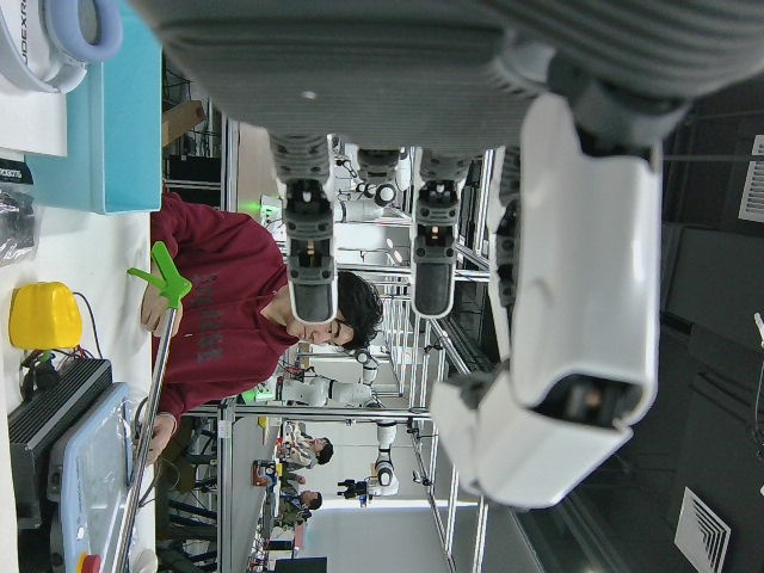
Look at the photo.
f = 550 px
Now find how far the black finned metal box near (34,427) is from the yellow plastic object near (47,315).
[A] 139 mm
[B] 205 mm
A

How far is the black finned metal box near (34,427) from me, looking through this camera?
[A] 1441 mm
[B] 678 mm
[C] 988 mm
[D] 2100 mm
B

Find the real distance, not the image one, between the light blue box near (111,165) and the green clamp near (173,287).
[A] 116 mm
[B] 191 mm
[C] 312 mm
C

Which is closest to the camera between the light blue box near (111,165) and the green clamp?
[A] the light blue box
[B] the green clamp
A

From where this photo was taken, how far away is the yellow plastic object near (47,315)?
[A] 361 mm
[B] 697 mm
B

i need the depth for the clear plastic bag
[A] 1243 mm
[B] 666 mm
B

